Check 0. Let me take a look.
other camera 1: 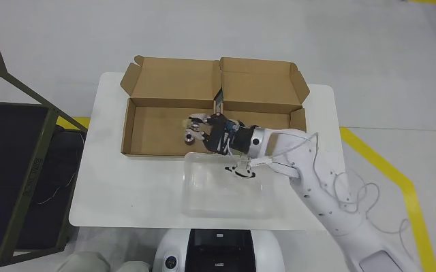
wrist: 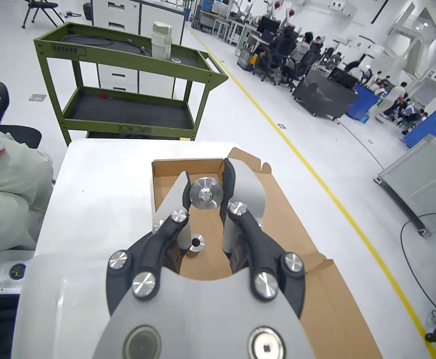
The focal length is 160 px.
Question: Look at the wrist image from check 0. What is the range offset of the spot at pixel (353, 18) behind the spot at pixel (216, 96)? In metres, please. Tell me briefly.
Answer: Around 1.74 m deeper.

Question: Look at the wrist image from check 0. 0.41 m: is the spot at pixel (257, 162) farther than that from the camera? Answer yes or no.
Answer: yes

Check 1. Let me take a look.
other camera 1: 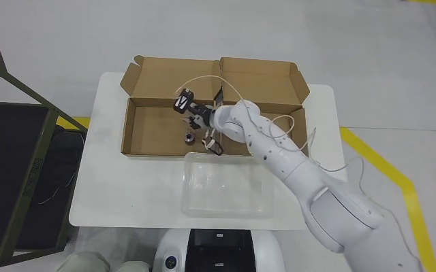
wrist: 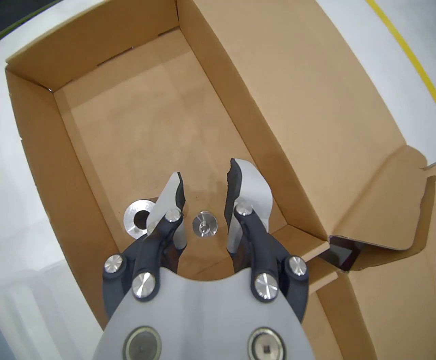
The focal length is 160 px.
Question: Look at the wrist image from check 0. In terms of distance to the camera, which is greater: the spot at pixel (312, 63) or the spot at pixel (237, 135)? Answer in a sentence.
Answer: That's the spot at pixel (312, 63).

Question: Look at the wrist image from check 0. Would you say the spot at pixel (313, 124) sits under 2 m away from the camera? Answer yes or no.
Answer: no

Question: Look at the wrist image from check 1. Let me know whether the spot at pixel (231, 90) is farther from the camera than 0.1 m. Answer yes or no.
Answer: yes

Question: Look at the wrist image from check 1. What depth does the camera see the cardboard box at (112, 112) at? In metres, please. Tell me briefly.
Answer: Estimated at 0.21 m.

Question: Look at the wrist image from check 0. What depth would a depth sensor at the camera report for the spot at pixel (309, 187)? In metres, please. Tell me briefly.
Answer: Close to 1.63 m.

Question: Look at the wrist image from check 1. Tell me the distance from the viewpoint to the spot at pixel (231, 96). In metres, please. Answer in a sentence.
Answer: I'd estimate 0.18 m.

